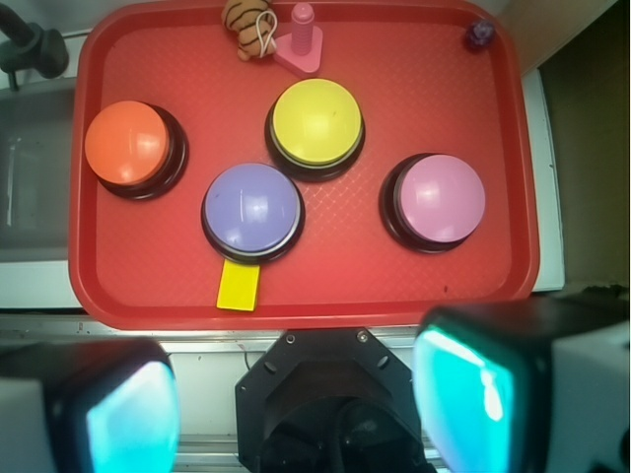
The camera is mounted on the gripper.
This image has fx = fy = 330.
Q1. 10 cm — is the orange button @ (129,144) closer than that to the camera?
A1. No

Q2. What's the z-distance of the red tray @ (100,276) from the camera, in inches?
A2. 11.0 in

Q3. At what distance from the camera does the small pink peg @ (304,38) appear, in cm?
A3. 26.8 cm

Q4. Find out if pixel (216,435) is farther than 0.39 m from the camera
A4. No

